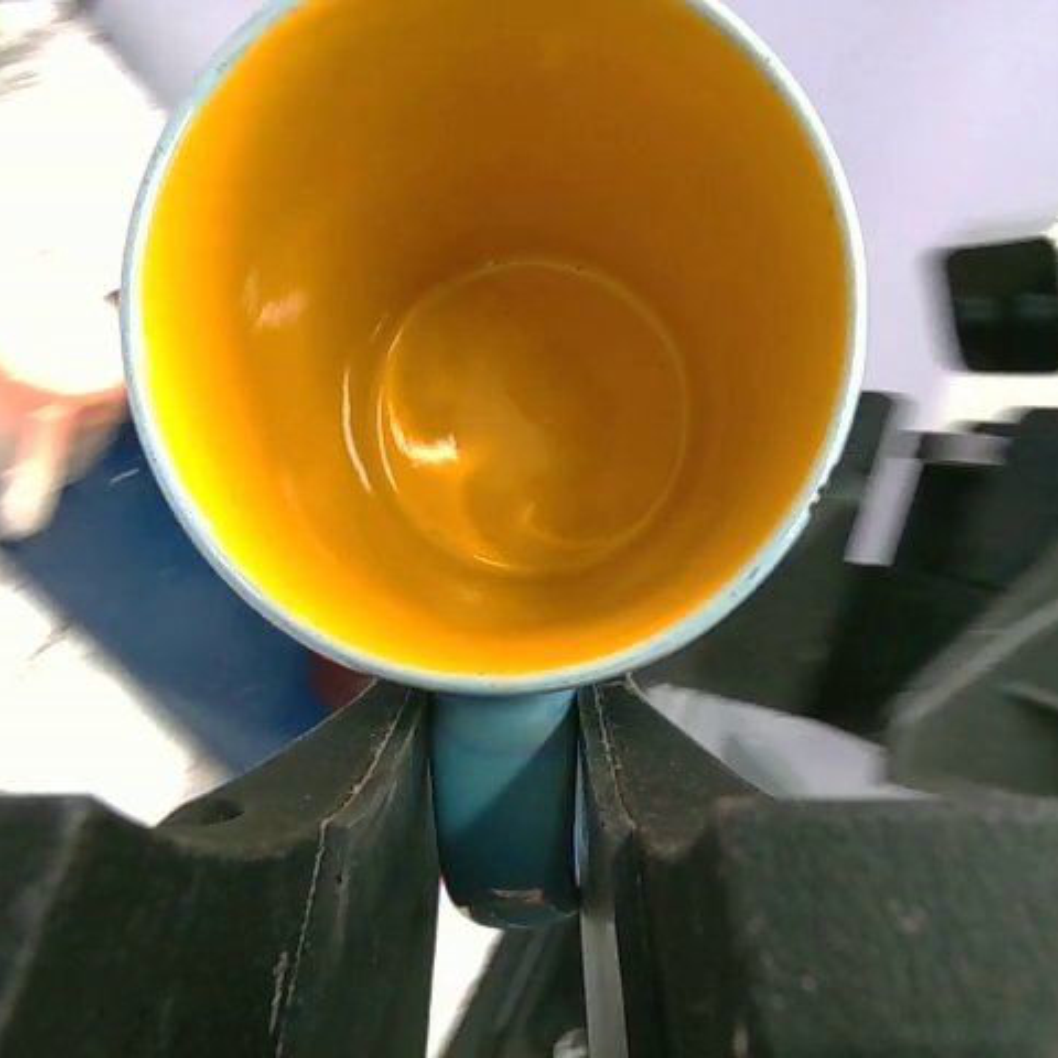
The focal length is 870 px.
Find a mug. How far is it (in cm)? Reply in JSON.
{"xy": [497, 296], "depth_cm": 15.3}
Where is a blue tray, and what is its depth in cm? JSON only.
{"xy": [115, 560], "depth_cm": 48.7}
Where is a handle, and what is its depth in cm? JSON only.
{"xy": [23, 501], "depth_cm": 42.9}
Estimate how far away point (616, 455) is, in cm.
15.3
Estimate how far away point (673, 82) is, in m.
0.106
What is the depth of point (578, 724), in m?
0.108
